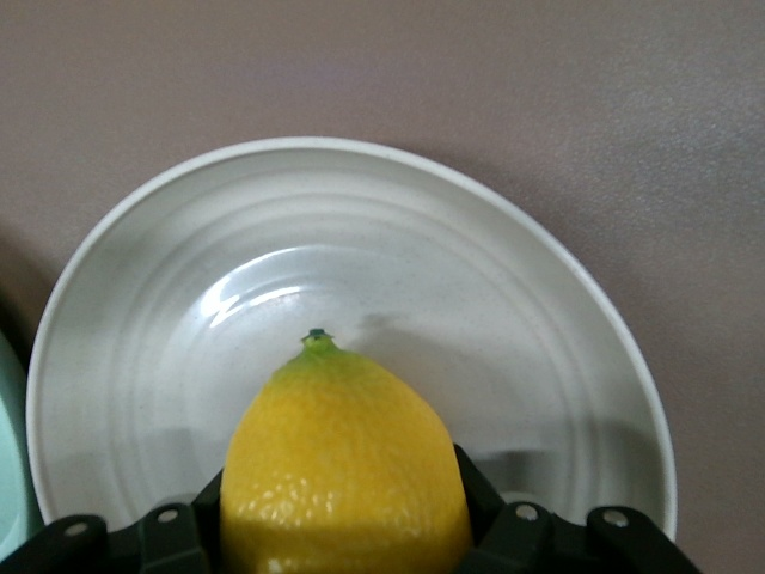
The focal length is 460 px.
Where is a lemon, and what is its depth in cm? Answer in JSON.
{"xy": [341, 483], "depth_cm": 9.6}
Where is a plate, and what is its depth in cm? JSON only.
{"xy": [261, 242], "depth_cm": 14.8}
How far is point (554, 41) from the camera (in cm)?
12.9
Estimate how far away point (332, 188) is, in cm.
13.3
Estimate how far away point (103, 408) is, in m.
0.16
